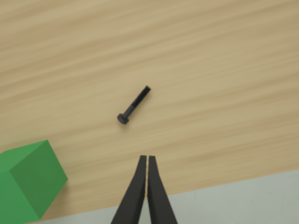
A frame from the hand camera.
Question: Point column 232, row 176 from the cube at column 28, row 182, distance?
a. 0.241m
b. 0.107m
c. 0.160m
Answer: c.

Question: How far is the cube at column 28, row 182 from me, looking through this camera?
a. 0.079m
b. 0.122m
Answer: b.

Question: Say the depth of the bolt at column 133, row 105.
a. 0.057m
b. 0.087m
c. 0.131m
d. 0.200m
Answer: c.

Question: Depth ordering question: point column 232, row 176 in front of point column 108, row 1 relative to the camera?
a. No
b. Yes
Answer: a.

Question: Distance between point column 78, row 221 and the bolt at column 133, row 105 please
a. 0.340m
b. 0.138m
c. 0.534m
d. 0.217m
Answer: b.

Question: what depth is point column 100, row 193 at
a. 0.365m
b. 0.076m
c. 0.167m
Answer: c.

